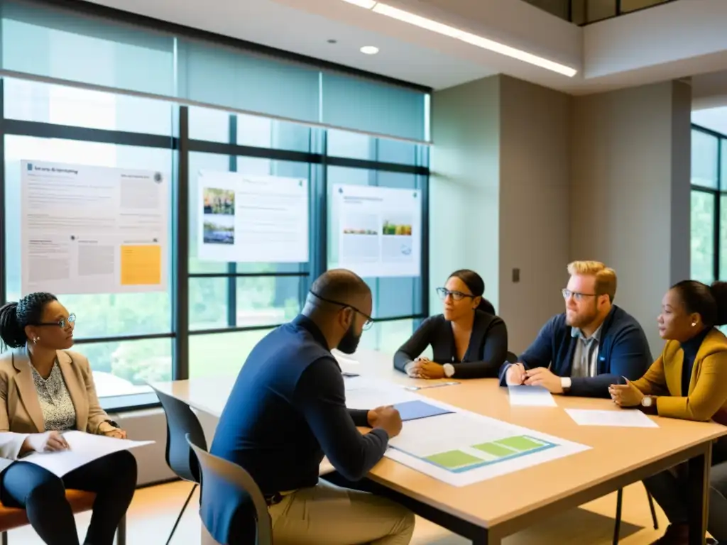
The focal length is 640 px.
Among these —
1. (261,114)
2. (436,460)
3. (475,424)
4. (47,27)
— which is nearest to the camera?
(436,460)

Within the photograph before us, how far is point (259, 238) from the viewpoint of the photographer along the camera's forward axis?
4.60 metres

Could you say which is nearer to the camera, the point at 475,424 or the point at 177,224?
the point at 475,424

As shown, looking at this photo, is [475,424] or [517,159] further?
[517,159]

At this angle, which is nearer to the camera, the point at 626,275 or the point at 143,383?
the point at 143,383

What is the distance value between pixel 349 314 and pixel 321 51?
316cm

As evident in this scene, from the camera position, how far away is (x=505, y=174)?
5.17m

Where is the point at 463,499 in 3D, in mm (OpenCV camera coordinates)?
(244, 557, 1576)

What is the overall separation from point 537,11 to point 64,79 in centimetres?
321

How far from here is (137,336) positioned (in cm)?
410

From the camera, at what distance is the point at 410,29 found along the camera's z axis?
4027mm

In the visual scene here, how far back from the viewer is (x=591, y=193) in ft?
18.4

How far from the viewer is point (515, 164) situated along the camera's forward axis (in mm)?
5242

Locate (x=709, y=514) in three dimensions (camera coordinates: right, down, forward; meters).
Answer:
(1.28, 0.90, 2.38)

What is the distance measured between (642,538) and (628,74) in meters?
3.38

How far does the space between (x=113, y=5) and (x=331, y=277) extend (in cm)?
279

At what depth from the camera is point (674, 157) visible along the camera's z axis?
5.08 metres

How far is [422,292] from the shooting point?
5.69 metres

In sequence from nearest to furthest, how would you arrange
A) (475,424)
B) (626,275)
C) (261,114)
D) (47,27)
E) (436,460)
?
1. (436,460)
2. (475,424)
3. (47,27)
4. (261,114)
5. (626,275)

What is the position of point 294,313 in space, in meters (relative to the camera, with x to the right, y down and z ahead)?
(-0.52, 0.31, 4.86)

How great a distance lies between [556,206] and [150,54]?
3.50 m

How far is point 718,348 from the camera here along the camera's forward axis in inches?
91.7

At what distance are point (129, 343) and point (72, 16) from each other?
199 centimetres
